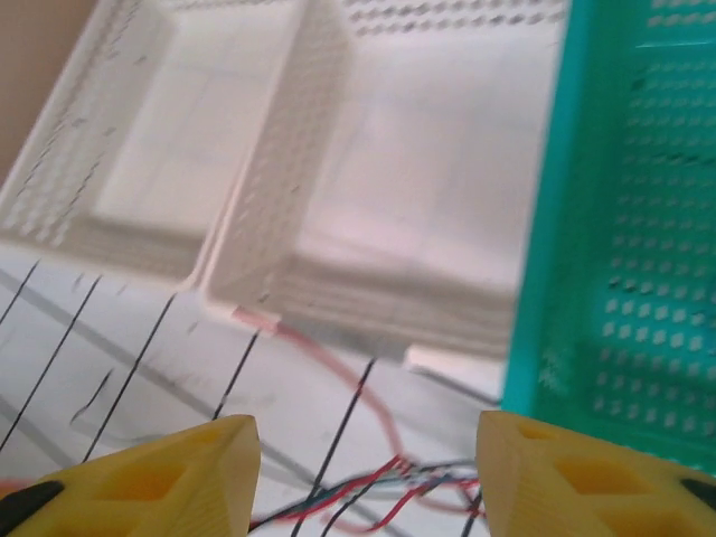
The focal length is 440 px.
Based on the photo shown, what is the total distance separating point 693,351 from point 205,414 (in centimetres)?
33.8

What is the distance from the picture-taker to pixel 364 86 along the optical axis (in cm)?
39.7

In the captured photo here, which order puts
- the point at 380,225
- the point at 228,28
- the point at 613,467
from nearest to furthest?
the point at 613,467, the point at 380,225, the point at 228,28

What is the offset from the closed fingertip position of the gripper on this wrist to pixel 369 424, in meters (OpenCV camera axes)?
(0.006, 0.070, 0.213)

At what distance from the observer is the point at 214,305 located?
0.279 m

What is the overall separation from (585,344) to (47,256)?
15.97 inches

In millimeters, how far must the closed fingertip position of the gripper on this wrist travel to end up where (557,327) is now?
162

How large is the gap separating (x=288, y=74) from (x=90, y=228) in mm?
283

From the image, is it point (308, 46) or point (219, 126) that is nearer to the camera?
point (308, 46)

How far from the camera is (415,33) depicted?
0.379m

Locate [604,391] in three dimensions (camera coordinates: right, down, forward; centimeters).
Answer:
(14.8, 7.1, 26.3)

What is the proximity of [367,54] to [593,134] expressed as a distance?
22.5cm

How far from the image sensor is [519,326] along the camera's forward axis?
193 mm

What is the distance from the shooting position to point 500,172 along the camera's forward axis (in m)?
0.328

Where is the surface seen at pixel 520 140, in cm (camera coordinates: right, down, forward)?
(12.3, -10.0, 33.1)

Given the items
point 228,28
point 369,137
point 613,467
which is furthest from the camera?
point 228,28

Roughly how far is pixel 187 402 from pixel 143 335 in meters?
0.082

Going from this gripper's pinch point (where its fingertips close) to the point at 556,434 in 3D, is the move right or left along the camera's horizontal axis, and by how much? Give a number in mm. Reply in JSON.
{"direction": "right", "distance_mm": 33}

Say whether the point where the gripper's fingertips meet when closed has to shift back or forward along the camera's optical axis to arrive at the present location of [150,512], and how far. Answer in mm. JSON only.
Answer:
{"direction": "back", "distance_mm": 36}

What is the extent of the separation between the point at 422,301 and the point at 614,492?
25.0 cm

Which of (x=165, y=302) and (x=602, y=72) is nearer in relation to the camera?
(x=602, y=72)

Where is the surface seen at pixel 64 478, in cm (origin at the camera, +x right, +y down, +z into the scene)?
(-4.4, 3.1, 6.6)

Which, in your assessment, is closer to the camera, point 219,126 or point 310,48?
point 310,48

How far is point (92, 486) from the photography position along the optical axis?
64 millimetres

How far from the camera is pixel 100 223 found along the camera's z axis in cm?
46.1

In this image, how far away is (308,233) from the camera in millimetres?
368

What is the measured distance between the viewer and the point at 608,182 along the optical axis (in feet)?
0.980
